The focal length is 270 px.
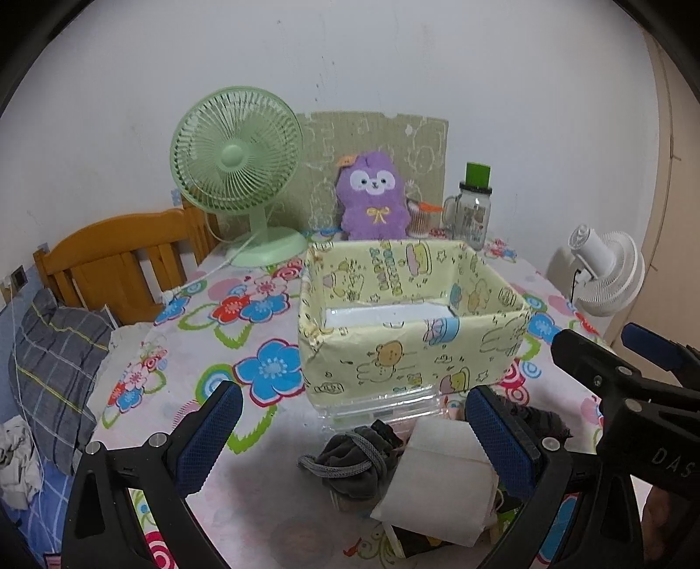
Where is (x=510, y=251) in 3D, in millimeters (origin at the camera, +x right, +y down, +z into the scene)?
(365, -126, 540)

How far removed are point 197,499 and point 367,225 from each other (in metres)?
0.489

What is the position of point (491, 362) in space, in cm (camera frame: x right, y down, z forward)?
(12.7, 5.2, 22.1)

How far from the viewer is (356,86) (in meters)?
0.440

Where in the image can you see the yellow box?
(411, 316)

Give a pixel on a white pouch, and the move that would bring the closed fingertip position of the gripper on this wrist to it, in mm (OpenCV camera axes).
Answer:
(438, 472), offset (54, 71, 10)

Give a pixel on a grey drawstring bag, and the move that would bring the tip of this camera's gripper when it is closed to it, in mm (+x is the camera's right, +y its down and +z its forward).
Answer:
[354,459], offset (1, 65, 24)

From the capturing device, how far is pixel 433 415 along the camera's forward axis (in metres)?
0.216

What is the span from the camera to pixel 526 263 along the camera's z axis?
1.619 ft

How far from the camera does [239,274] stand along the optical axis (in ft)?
1.483

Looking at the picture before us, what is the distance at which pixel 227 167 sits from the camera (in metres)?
0.326

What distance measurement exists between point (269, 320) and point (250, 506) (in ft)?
0.776

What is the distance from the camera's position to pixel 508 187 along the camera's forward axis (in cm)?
58.3

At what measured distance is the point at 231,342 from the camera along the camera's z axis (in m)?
0.308

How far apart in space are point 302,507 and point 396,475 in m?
0.079

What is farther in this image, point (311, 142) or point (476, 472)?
point (311, 142)

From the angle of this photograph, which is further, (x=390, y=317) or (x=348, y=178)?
(x=348, y=178)

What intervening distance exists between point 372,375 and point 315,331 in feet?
0.189

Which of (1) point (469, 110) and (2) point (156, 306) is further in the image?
(2) point (156, 306)

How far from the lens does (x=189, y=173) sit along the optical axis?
32.8 cm
